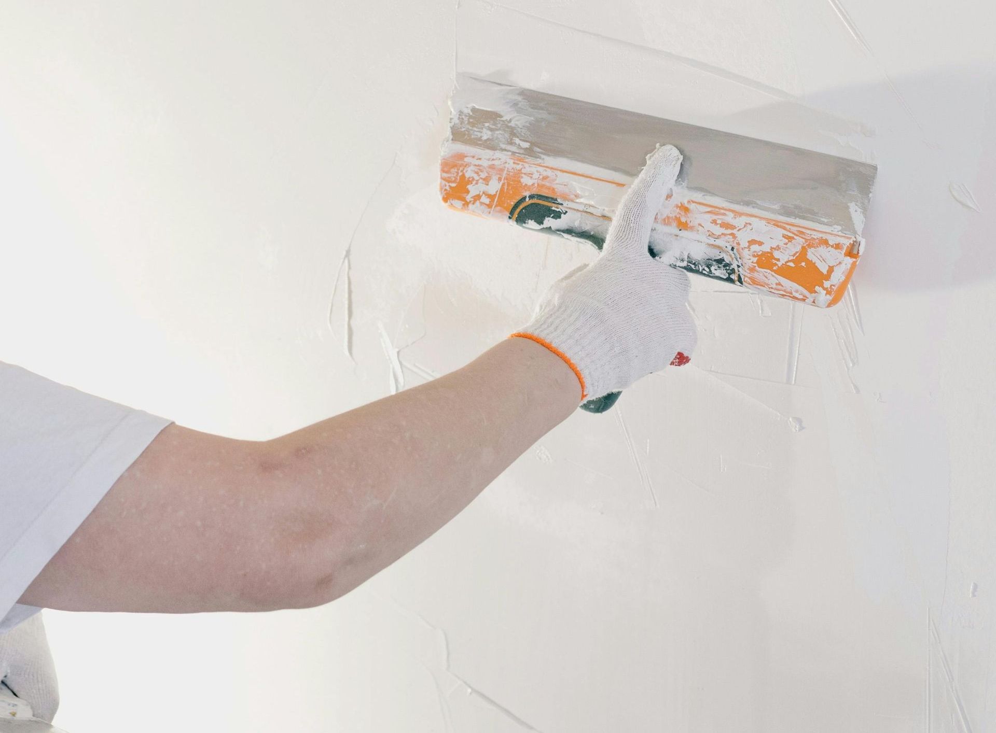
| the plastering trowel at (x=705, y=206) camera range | 0.83 meters |
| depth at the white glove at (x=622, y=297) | 0.81 meters |
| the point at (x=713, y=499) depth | 0.98 meters |
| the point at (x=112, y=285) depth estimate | 1.23 meters |
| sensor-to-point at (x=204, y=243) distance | 1.14 meters |
